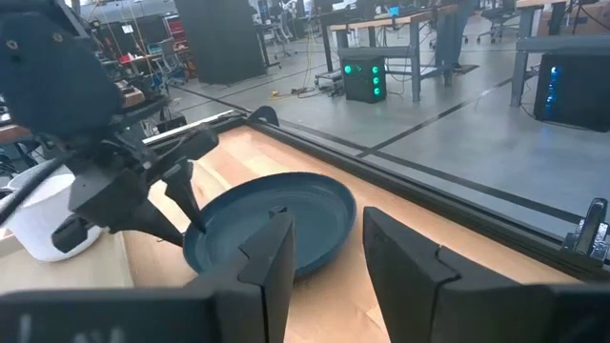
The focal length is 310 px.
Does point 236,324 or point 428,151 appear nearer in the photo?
point 236,324

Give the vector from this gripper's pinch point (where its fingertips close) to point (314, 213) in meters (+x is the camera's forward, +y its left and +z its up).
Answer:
(0.274, -0.003, -0.034)

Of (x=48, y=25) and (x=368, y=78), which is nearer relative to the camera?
(x=48, y=25)

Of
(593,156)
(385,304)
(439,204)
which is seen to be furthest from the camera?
(593,156)

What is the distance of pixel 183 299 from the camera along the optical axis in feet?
0.110

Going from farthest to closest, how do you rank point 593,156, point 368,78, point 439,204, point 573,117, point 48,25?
1. point 368,78
2. point 573,117
3. point 593,156
4. point 439,204
5. point 48,25

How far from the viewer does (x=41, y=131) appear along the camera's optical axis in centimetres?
20.5

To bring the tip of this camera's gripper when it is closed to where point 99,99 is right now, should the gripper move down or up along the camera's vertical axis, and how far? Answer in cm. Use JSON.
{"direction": "up", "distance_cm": 7.1}

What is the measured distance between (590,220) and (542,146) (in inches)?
86.58

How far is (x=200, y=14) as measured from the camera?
14.528 ft

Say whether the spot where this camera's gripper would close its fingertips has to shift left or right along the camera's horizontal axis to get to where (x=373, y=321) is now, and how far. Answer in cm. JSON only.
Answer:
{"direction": "right", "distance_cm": 4.6}

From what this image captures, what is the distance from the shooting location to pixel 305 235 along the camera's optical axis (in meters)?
0.354

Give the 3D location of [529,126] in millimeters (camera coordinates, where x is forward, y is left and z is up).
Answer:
(2266, -1684, 338)

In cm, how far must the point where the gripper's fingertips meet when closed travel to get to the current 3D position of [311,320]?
18.3

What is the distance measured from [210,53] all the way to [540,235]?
5.049 metres

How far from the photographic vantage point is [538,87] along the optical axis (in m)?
2.293

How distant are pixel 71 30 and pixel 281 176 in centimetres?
27.0

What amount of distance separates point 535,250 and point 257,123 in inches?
24.19

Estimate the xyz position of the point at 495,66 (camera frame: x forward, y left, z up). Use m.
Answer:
(3.568, -2.248, 1.234)

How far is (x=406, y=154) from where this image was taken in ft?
7.424

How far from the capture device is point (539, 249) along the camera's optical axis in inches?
10.31

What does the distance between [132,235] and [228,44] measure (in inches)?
189.44

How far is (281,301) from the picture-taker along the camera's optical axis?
75mm

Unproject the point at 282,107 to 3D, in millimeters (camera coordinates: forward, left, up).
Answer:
(3938, 261, 824)

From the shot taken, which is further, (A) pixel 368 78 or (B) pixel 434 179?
(A) pixel 368 78

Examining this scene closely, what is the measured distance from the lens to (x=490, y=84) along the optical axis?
10.497ft

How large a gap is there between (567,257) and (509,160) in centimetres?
200.7
